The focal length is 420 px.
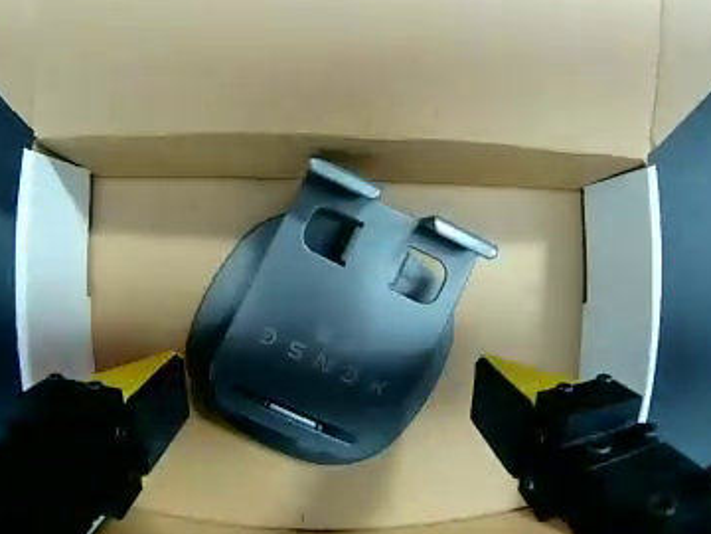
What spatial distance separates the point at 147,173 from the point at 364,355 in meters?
0.091

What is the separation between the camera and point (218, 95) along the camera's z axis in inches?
3.56

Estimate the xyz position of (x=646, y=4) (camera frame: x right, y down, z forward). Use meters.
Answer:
(0.088, -0.072, 0.082)

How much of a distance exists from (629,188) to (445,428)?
4.12 inches

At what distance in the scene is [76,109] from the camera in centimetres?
8.8

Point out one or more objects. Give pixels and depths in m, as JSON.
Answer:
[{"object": "shallow white-walled cardboard box", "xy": [50, 266], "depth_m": 0.106}]

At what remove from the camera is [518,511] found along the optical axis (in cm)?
15.0

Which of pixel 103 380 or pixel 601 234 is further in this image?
pixel 601 234

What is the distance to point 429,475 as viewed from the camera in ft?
0.469

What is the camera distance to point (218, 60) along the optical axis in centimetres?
8.6

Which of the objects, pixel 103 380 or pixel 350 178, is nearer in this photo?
pixel 103 380

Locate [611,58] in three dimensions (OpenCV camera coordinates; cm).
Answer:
(7.3, -5.5, 9.0)

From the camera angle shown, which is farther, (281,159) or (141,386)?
(281,159)

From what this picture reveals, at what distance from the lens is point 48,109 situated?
0.283ft

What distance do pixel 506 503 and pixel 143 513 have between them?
0.149 metres

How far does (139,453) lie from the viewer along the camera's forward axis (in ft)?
0.248

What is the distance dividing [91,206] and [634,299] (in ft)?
0.625

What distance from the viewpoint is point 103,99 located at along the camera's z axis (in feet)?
0.286
